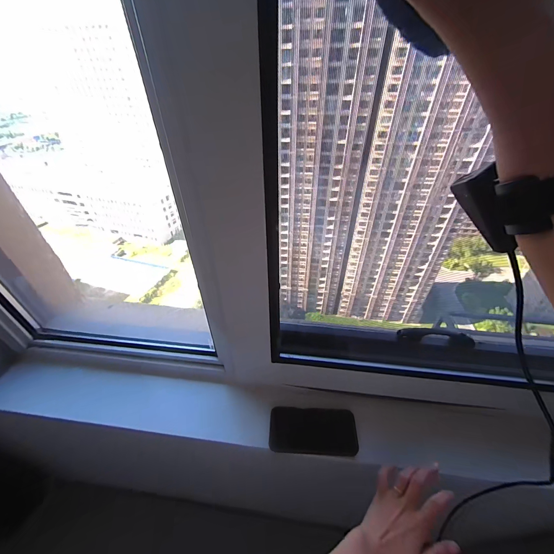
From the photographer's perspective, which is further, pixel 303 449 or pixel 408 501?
pixel 303 449

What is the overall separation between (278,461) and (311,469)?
5.18 inches

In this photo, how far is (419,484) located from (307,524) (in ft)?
2.777

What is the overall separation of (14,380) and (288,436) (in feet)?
2.170

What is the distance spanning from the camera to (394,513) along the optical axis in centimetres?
37.8

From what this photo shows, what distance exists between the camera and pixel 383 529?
1.217 ft

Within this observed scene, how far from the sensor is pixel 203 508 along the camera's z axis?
0.960 meters

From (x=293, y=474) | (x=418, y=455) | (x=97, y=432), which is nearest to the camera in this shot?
(x=418, y=455)

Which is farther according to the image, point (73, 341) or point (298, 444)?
point (73, 341)

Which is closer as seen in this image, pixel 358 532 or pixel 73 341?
pixel 358 532

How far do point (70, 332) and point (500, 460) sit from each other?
88.1cm

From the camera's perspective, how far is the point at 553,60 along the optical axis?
131 millimetres

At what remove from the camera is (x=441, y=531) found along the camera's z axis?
0.492 meters

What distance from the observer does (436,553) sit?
1.150 ft

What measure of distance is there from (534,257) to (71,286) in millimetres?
945

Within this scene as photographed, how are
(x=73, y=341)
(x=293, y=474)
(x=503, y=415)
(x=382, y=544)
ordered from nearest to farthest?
1. (x=382, y=544)
2. (x=503, y=415)
3. (x=73, y=341)
4. (x=293, y=474)

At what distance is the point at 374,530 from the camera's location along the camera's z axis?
1.220ft

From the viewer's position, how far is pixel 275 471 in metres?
1.030

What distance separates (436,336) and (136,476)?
3.464ft

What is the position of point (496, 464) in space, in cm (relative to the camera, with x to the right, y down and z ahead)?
(35.5, 30.2, 43.0)

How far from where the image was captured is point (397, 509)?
0.380m

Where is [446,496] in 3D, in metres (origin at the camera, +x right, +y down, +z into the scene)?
(0.241, 0.312, 0.379)

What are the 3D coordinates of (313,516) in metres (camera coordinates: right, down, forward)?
(0.134, 0.878, 0.977)
